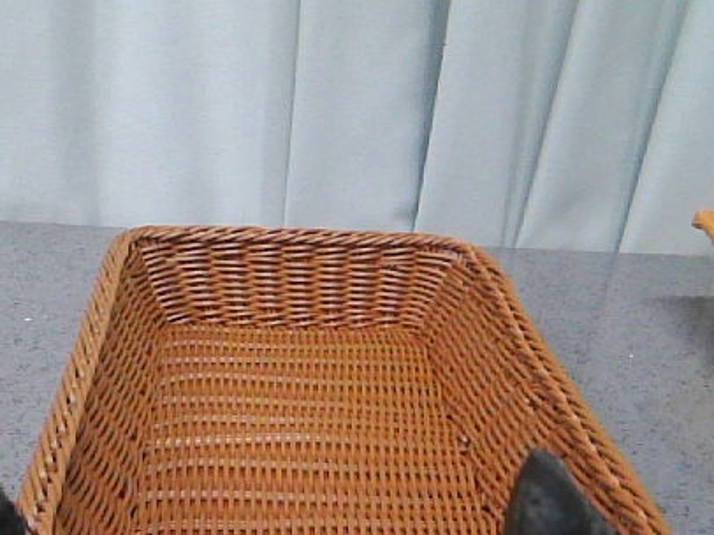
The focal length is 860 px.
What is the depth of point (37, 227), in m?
0.73
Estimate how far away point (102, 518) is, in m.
0.36
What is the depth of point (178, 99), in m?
0.70
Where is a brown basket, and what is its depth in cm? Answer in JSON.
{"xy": [299, 416], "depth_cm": 48.2}
